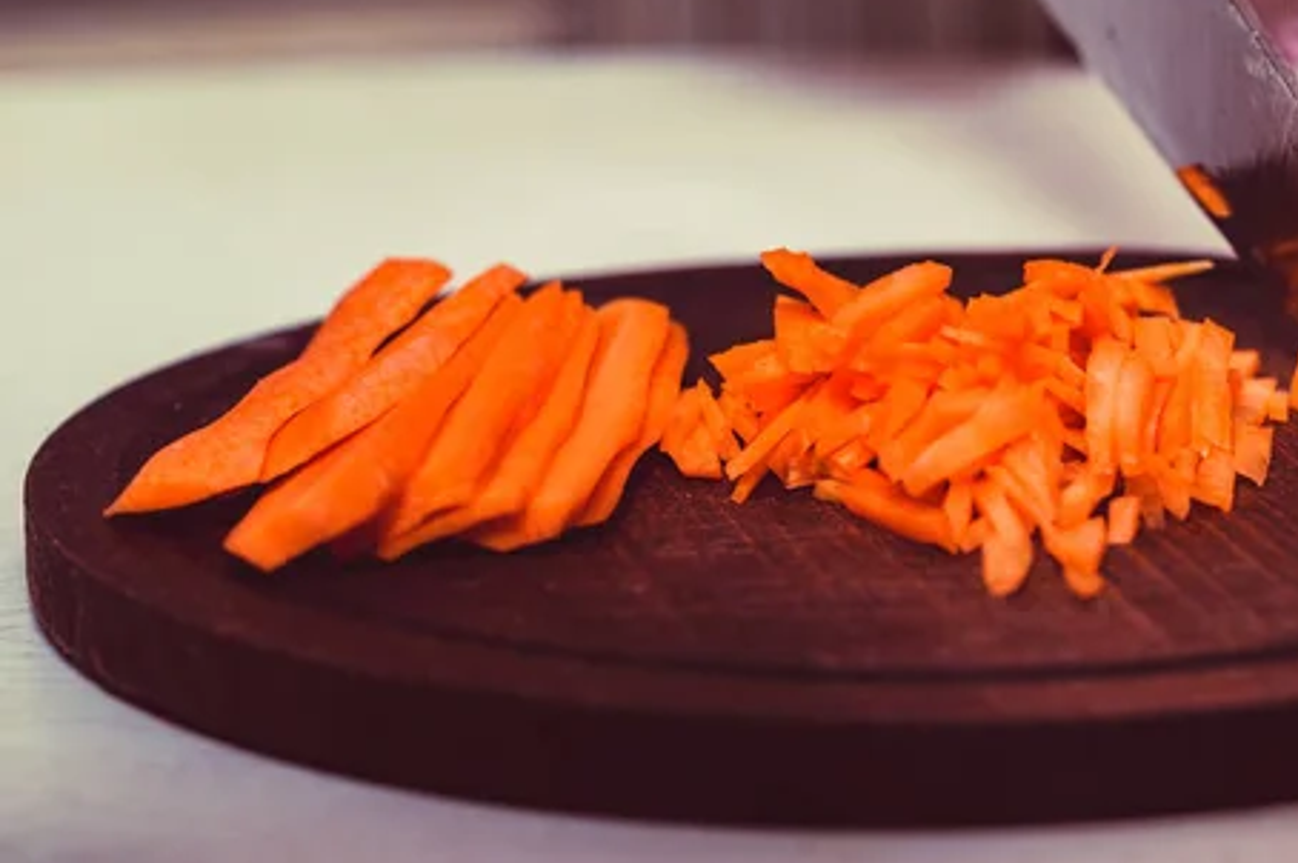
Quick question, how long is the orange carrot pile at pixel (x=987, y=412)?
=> 11 cm.
